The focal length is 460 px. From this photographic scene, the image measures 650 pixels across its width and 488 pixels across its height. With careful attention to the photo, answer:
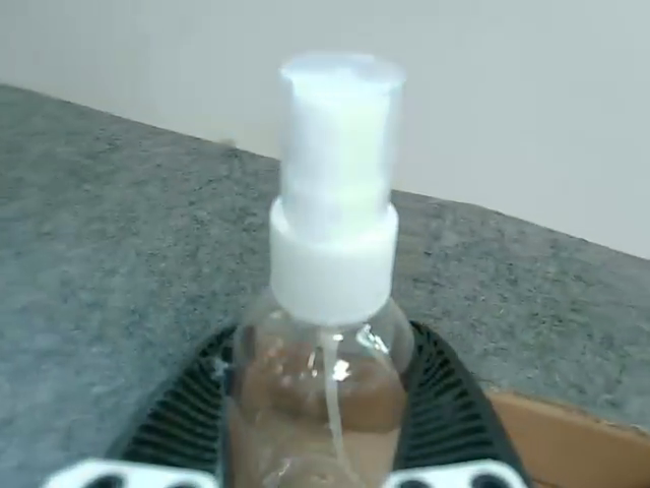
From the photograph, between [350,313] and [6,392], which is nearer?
[350,313]

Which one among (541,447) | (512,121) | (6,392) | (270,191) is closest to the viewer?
(541,447)

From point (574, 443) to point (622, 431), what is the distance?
16 millimetres

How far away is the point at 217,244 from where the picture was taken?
26.0 cm

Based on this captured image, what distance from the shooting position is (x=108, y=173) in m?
0.301

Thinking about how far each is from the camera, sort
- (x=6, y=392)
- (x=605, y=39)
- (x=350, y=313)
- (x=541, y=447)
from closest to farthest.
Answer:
(x=350, y=313)
(x=541, y=447)
(x=6, y=392)
(x=605, y=39)

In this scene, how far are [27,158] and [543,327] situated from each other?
1.096 feet

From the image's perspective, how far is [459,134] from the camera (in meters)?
0.280

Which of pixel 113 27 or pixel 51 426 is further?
pixel 113 27

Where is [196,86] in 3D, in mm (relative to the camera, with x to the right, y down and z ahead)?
(-101, -113, 330)

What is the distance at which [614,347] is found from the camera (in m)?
0.220

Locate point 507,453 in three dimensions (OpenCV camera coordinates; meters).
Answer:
(0.030, 0.036, 0.080)

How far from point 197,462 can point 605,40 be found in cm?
25.5

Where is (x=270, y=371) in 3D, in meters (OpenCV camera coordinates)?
(-0.015, 0.028, 0.101)

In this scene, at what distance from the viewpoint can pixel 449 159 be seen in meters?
0.290

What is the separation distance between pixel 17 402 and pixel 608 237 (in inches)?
12.37

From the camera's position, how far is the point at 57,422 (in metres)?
0.179

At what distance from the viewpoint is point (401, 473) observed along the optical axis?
3.07 inches

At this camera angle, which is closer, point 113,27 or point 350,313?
point 350,313

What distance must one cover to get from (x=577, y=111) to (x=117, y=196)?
27.2cm

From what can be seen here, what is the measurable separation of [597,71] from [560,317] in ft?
0.417

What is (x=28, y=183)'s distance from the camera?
0.942ft

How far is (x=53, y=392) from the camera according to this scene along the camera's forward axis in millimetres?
188
